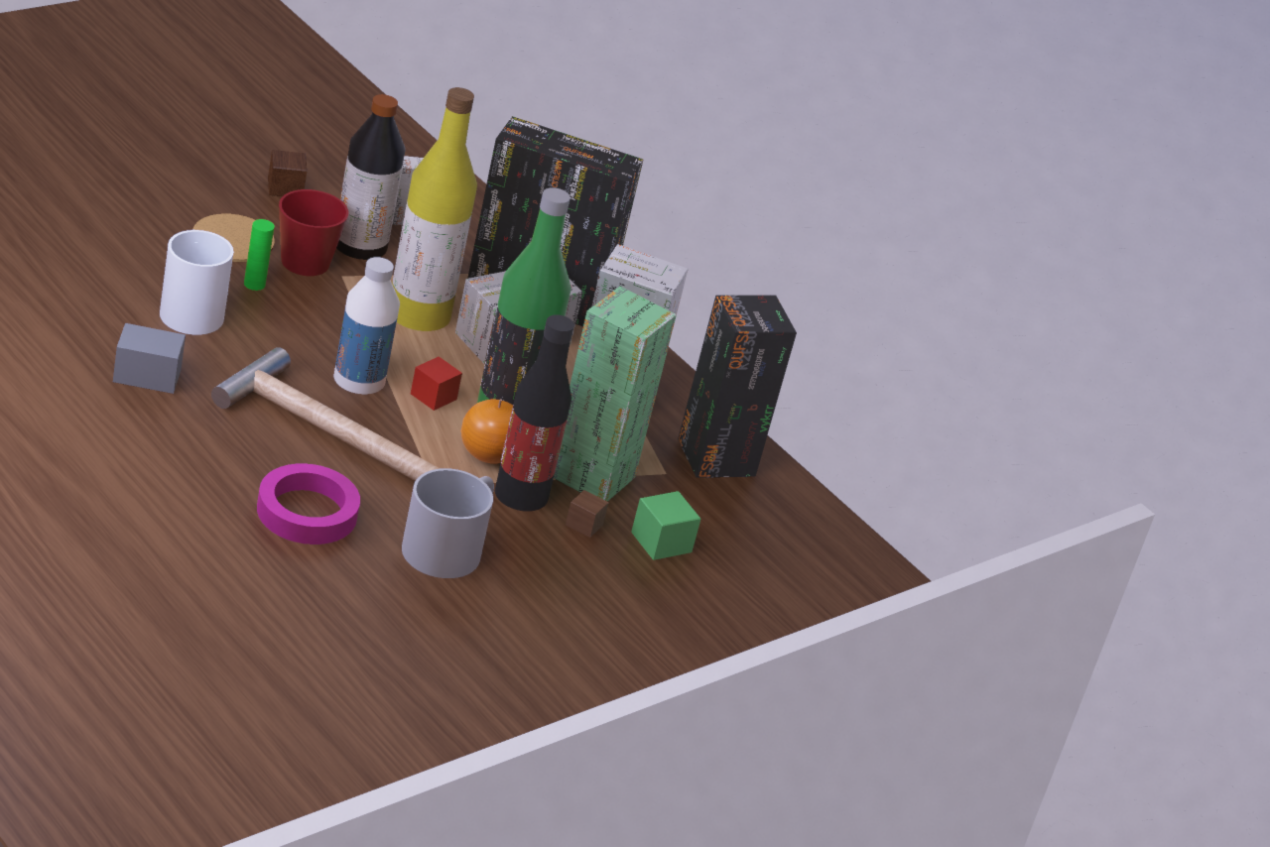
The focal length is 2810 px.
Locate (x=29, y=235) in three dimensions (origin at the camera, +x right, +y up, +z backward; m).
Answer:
(-0.712, 0.221, -3.302)

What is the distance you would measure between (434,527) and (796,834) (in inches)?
19.49

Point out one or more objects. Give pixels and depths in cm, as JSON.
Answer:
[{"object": "cube", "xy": [436, 383], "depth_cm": 316.5}]

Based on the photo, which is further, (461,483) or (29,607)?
(461,483)

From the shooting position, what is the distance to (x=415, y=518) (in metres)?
2.925

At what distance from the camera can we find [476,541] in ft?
9.637

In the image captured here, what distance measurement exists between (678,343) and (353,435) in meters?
1.749

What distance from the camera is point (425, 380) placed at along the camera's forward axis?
317.5 cm

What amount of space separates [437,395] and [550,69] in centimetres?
238.8

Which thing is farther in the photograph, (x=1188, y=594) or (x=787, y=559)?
(x=1188, y=594)

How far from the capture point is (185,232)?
10.504 ft

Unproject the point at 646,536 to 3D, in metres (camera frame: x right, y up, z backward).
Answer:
(0.012, -0.122, -3.048)

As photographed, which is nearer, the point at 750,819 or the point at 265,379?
the point at 750,819

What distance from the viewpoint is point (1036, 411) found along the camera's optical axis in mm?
4839

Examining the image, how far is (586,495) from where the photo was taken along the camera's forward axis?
10.036ft

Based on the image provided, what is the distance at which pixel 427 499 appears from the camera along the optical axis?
9.772 feet

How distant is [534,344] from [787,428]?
1590 mm

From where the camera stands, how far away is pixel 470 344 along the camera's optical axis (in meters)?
3.292
